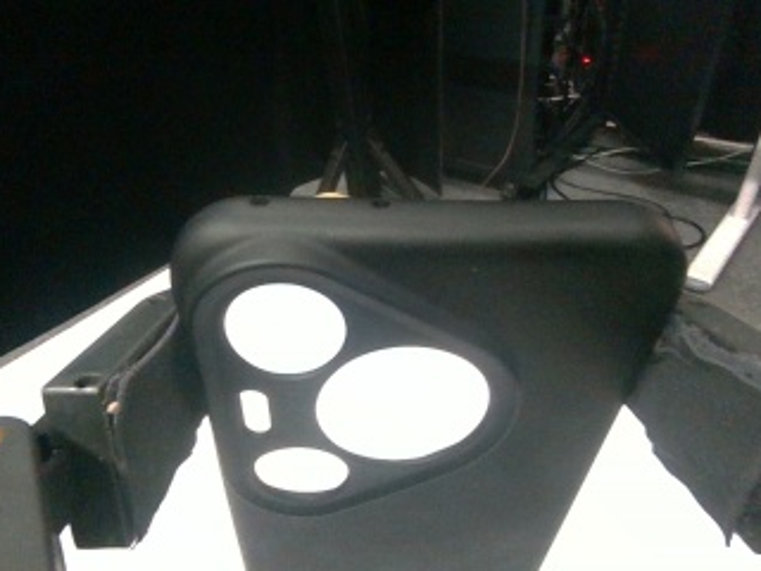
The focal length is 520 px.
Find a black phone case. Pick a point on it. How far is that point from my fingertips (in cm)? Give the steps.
Where the fingertips would meet: at (403, 314), depth ≈ 11.2 cm
Black phone case: at (419, 393), depth ≈ 8.3 cm
Ahead = object depth − fingertip depth = 8.3 − 11.2 = -2.9 cm
Right of the fingertips ≈ 0.0 cm
Down from the fingertips ≈ 1.1 cm
Straight-line distance = √(ahead² + right² + down²) = √((-2.9)² + 0.0² + 1.1²) = 3.1 cm
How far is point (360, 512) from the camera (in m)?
0.10
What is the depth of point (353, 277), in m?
0.07
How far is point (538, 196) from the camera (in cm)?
173.1
